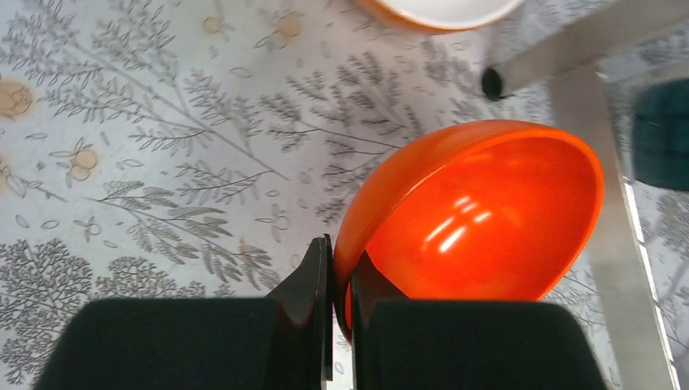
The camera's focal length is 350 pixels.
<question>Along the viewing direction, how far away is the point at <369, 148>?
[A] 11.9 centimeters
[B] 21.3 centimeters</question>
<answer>[B] 21.3 centimeters</answer>
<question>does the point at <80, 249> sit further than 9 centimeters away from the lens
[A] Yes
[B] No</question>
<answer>[A] Yes</answer>
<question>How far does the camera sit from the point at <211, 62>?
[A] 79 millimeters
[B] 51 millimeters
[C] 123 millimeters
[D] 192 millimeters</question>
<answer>[D] 192 millimeters</answer>
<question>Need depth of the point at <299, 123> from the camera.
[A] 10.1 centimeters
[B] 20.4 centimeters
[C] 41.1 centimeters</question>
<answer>[B] 20.4 centimeters</answer>
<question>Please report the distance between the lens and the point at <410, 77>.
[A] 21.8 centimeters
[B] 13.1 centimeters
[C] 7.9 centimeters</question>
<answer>[A] 21.8 centimeters</answer>
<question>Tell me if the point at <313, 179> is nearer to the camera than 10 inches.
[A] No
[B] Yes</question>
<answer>[B] Yes</answer>
